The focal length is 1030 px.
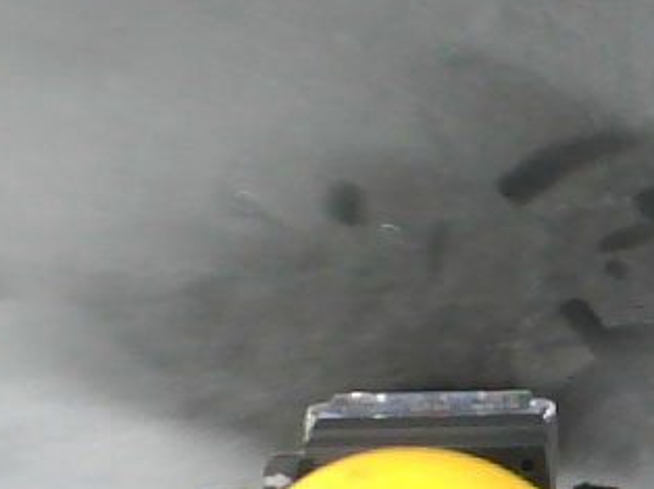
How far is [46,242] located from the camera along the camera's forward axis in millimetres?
184

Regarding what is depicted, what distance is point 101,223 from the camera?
18.4cm

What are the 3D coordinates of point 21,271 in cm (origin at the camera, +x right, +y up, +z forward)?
(-5.3, -0.5, 18.5)

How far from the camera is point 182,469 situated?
0.593 ft

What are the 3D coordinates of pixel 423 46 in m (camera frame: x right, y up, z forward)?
(0.017, 0.034, 0.179)

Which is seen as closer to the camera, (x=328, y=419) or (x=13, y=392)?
(x=328, y=419)

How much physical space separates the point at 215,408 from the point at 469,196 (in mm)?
58

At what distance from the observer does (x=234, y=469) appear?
0.590 feet

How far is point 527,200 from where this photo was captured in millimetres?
176

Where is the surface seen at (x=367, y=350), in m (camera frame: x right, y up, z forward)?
(0.007, -0.018, 0.178)

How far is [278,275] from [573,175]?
5.4 centimetres

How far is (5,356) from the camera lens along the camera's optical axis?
184mm

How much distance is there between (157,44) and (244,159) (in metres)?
0.025

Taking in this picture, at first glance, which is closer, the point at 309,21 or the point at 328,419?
the point at 328,419

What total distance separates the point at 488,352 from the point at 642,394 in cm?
2.7

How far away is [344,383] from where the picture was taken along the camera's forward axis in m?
0.178

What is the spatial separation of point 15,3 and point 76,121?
0.023 m

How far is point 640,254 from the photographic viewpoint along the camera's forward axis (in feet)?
0.571

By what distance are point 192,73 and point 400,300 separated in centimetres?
5.3

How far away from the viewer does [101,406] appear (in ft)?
0.599
